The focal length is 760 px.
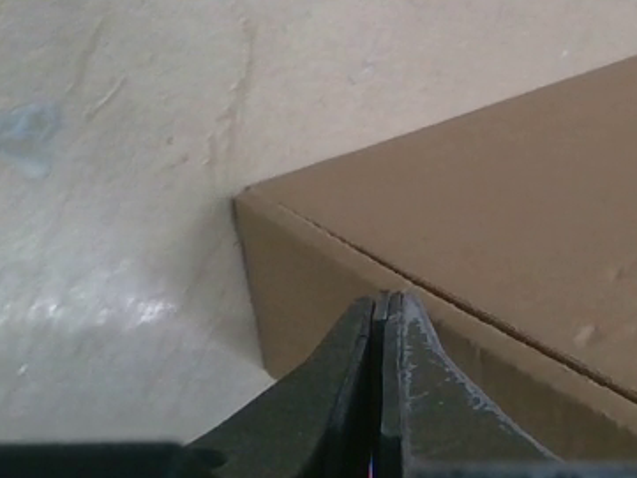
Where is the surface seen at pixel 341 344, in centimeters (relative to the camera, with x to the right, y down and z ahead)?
(0.4, 1.6, 12.0)

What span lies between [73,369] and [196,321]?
0.110 ft

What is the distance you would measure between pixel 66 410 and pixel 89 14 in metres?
0.099

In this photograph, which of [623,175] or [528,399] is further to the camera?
[623,175]

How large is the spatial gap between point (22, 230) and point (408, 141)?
113 mm

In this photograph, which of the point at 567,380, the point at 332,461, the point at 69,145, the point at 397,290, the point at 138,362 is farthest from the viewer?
the point at 138,362

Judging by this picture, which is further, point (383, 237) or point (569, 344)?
point (383, 237)

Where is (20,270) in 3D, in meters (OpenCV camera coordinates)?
(-0.069, 0.007, 0.191)

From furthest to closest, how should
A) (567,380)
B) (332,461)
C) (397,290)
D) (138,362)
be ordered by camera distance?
(138,362) → (397,290) → (567,380) → (332,461)

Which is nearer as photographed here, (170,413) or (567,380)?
(567,380)

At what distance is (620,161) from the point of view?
21.1cm

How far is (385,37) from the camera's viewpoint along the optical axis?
228 mm

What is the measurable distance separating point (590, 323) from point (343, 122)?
10.6 centimetres

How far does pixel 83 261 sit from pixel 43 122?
0.036 m

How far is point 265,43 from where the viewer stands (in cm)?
20.7

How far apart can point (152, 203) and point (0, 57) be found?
50 millimetres

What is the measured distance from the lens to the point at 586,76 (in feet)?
0.913

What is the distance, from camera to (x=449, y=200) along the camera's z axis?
0.200 metres

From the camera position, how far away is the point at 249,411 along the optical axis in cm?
9.6

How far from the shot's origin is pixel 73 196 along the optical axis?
0.192m

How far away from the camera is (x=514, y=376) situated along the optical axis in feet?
0.469

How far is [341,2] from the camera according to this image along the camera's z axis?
0.710 ft

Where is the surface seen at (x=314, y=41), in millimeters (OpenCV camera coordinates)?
(-1, -56, 215)
